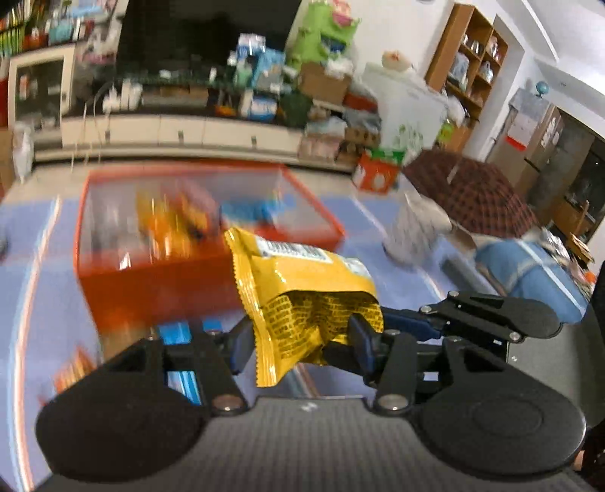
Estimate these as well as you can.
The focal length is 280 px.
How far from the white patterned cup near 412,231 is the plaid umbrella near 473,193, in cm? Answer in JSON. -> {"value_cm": 166.7}
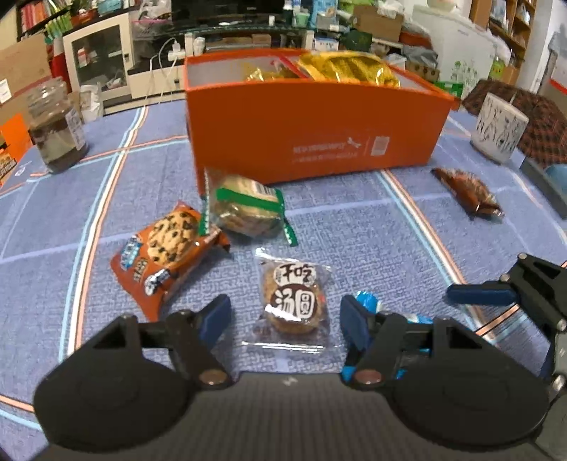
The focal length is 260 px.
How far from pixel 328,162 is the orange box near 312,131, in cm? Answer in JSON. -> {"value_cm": 4.3}
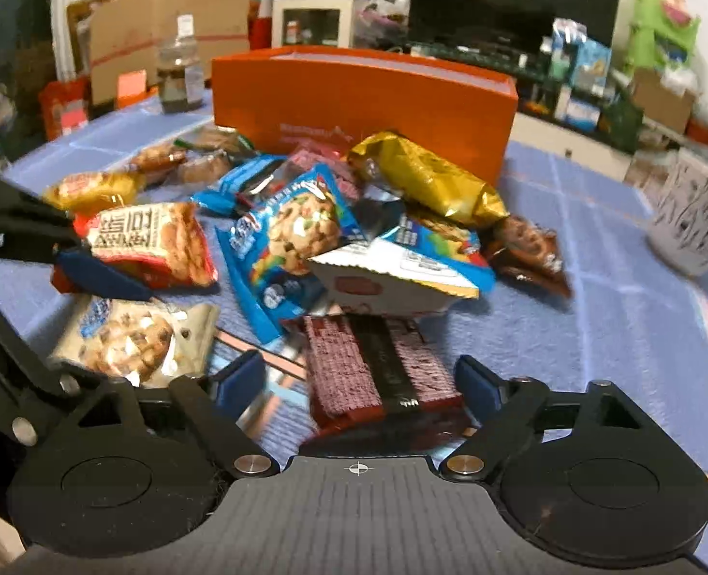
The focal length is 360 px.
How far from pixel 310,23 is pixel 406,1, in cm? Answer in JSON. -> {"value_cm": 51.6}
